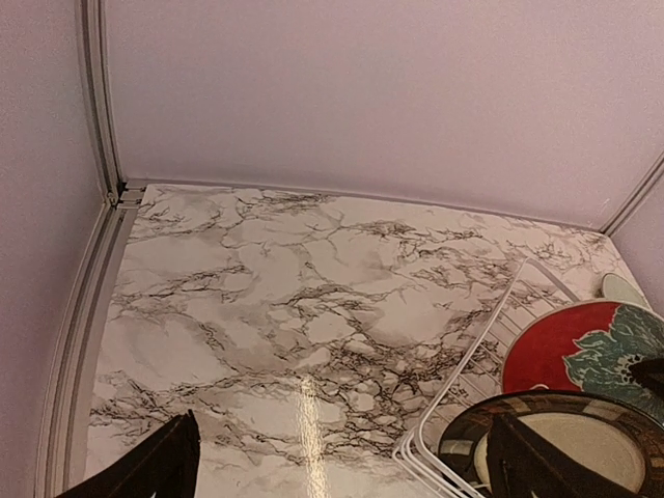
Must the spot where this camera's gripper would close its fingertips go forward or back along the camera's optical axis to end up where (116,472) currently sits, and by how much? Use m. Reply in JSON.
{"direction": "back", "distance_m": 0.035}

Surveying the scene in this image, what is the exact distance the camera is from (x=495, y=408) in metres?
0.230

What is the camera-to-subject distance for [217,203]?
495 mm

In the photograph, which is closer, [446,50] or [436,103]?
[446,50]

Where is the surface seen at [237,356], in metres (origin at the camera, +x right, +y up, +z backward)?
(-0.109, -0.108, -0.357)

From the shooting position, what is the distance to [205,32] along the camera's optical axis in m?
0.357

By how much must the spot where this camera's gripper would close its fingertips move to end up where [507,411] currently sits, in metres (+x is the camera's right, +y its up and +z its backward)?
(0.126, -0.064, -0.132)

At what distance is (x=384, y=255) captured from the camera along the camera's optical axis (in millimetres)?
510

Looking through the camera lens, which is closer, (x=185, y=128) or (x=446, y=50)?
(x=446, y=50)

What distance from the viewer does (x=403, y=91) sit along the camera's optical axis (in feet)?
1.529

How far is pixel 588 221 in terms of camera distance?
767mm

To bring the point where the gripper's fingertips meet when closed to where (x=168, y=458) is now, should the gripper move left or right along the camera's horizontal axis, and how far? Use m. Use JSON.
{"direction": "left", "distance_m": 0.046}

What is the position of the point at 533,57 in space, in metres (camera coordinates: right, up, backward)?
(0.305, 0.310, -0.428)

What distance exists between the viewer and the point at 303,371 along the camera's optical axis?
1.200 feet

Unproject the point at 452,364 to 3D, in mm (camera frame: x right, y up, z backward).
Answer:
(145, -138, -415)

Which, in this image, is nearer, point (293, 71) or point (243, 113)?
point (293, 71)

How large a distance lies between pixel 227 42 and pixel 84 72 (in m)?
0.197

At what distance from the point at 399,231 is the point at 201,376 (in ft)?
1.200

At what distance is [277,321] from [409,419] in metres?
0.188

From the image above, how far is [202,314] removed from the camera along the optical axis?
37.7 cm

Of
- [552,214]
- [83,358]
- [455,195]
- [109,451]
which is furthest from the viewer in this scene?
[552,214]

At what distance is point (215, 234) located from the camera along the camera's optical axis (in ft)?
1.500

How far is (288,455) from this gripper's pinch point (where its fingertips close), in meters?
0.257

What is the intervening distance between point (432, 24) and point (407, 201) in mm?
311

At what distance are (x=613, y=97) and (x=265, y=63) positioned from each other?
0.633m

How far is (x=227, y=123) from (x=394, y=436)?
462 millimetres

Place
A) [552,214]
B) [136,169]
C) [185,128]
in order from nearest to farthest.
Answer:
[185,128] < [136,169] < [552,214]
